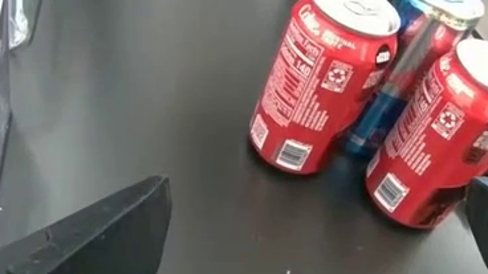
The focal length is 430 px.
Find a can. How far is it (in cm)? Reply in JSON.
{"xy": [336, 54], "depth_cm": 23.2}
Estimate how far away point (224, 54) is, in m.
0.378
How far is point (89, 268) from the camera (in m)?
0.069
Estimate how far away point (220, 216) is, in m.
0.267
